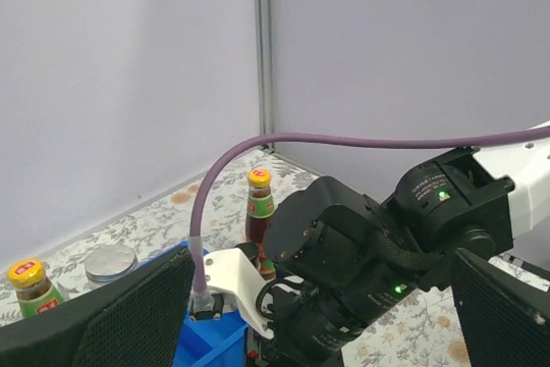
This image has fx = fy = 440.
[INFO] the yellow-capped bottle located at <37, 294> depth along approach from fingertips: 13.6cm
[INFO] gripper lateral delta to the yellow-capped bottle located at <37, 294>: 30.8cm left
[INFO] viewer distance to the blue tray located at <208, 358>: 50.3cm
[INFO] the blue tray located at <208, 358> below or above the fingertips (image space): below
